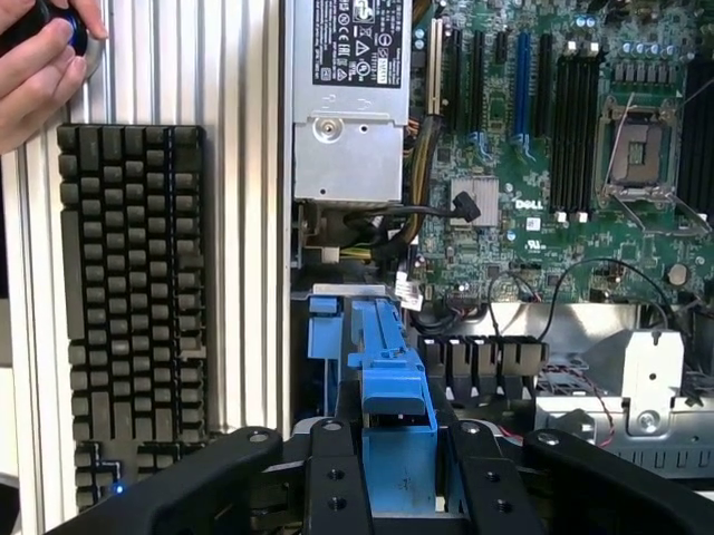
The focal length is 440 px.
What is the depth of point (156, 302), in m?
0.390
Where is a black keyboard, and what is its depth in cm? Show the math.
Pixel: (132, 236)
Edges: (67, 317), (204, 315)
Apparent size = sqrt((204 - 67)**2 + (317 - 315)**2) = 137 px
Physical size ~ 12.1 cm
Depth = focal length * physical size / apparent size = 440 * 12.1 / 137 = 38.9 cm
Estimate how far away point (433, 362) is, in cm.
34.4
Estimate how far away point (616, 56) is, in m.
0.400
